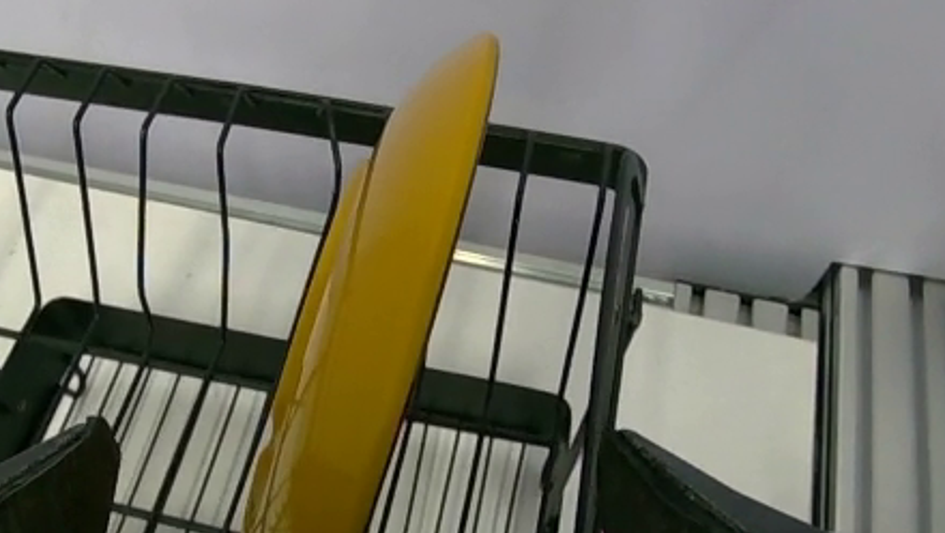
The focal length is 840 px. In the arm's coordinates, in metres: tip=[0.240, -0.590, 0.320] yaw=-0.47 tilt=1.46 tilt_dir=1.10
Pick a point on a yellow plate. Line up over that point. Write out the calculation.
Yellow plate: pixel (370, 308)
Going straight down, the gripper lands at: (354, 445)
Gap right in the image ≈ 0.004 m
Gap up in the image ≈ 0.005 m
Image right, in the arm's axes = (cos(yaw), sin(yaw)) = (cos(-0.47), sin(-0.47)) = (0.892, -0.453)
Image up, in the arm's axes = (-sin(yaw), cos(yaw)) = (0.453, 0.892)
Move = gap right * image right + gap up * image up = 0.004 * (0.892, -0.453) + 0.005 * (0.453, 0.892) = (0.006, 0.003) m
New position = tip + move = (0.240, -0.590) + (0.006, 0.003) = (0.246, -0.587) m
Distance to move = sqrt(0.006^2 + 0.003^2) = 0.007 m
Lined up already (within 0.02 m)? 0.007 < 0.02, so yes
